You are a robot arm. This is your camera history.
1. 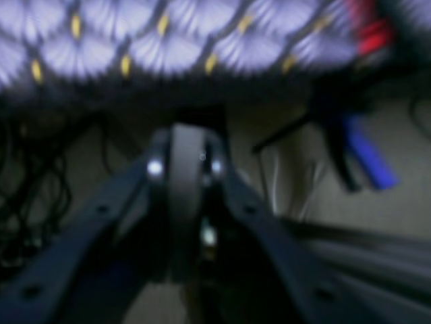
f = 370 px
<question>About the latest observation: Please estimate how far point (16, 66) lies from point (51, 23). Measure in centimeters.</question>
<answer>2.5cm</answer>
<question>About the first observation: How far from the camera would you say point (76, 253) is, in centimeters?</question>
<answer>6.9cm</answer>
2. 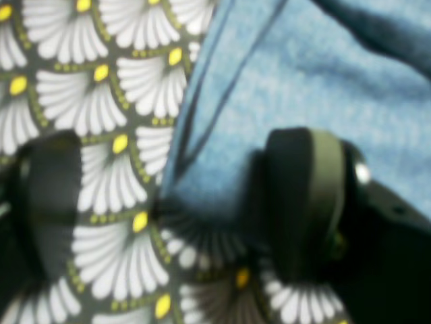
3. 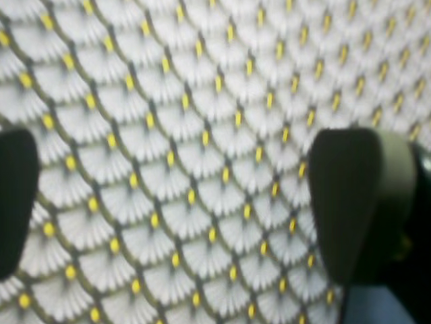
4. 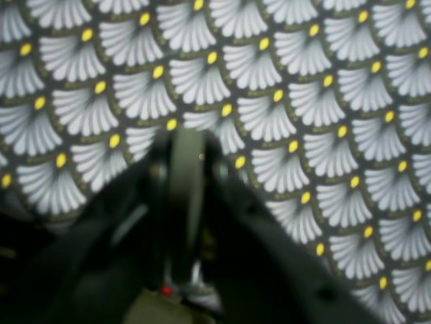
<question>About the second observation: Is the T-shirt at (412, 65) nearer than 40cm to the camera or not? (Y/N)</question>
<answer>Y</answer>
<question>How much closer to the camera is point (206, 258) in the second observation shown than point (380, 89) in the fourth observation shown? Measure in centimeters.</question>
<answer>8.4cm</answer>
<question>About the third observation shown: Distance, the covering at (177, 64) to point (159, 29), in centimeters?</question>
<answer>2.7cm</answer>
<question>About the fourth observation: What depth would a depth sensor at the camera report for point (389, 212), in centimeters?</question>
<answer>20.1cm</answer>
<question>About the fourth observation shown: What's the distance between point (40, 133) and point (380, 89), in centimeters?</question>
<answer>17.4cm</answer>
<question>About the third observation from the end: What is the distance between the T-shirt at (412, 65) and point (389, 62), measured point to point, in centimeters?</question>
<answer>1.2cm</answer>
